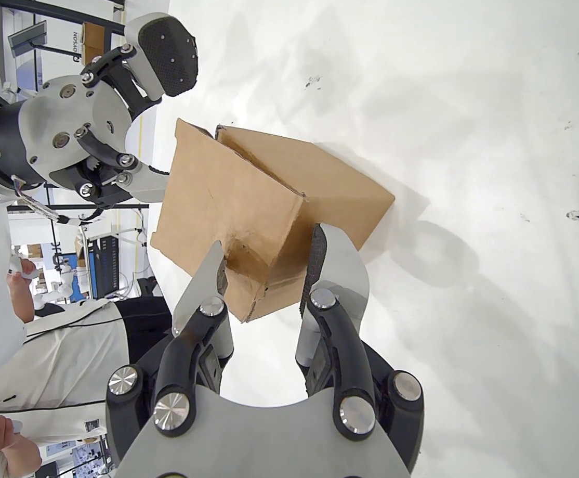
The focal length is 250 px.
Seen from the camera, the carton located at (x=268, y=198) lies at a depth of 4.1in.
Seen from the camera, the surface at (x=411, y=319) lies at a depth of 5.8in.
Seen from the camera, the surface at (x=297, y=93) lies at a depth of 7.8in.
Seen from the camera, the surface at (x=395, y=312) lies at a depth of 6.1in.
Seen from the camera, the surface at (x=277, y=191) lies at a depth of 4.0in.
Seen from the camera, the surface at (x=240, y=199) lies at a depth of 4.4in.
